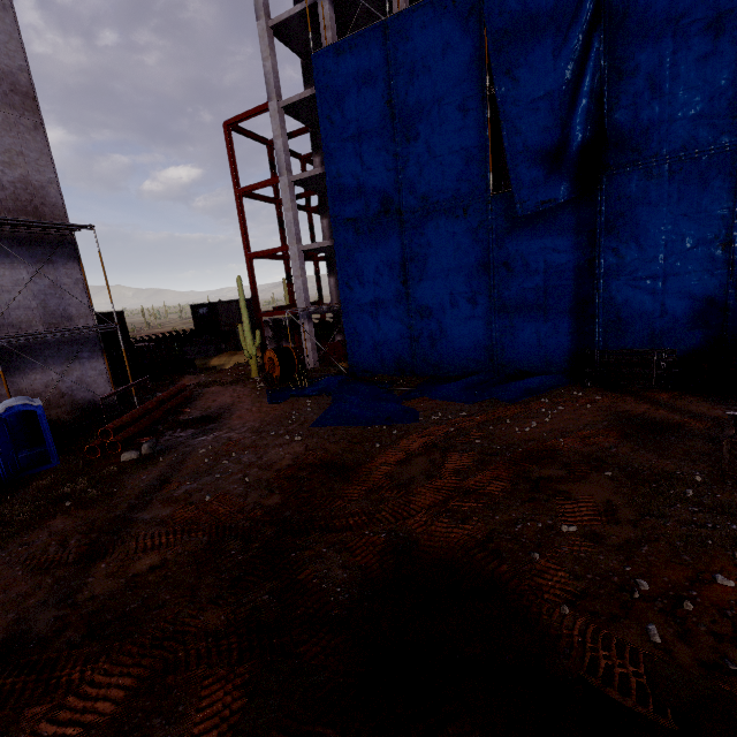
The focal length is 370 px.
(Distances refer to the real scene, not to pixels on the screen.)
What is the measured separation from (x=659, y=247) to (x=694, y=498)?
1055cm

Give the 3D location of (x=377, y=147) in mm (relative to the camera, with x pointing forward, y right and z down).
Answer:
(17422, 408, -10426)

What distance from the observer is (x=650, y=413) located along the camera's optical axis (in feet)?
37.2

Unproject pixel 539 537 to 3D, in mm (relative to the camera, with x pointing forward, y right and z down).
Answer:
(6602, 3064, 3022)

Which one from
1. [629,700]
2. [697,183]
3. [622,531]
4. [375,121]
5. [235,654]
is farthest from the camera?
[375,121]

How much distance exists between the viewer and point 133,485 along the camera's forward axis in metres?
10.4

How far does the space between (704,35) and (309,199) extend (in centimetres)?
2501

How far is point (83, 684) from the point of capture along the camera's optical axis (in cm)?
484

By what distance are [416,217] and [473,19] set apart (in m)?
7.50

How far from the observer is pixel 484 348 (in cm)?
1734

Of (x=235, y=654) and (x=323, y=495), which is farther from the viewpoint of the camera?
(x=323, y=495)

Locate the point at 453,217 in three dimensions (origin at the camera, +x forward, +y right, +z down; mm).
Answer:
(16625, 3819, -6832)

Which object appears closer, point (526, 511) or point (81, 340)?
point (526, 511)

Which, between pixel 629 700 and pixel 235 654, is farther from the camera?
pixel 235 654

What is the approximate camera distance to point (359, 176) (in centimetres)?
1811

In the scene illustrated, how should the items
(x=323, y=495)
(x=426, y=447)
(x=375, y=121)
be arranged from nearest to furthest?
(x=323, y=495)
(x=426, y=447)
(x=375, y=121)

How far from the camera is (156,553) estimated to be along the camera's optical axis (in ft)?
24.2

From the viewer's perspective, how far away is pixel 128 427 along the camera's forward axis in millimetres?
13609

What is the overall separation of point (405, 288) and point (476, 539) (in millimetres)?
13613

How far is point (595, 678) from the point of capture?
4.21 metres

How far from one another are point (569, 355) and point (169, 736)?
54.6 feet

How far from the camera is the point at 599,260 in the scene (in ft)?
47.9

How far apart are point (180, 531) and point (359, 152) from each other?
17.5 meters
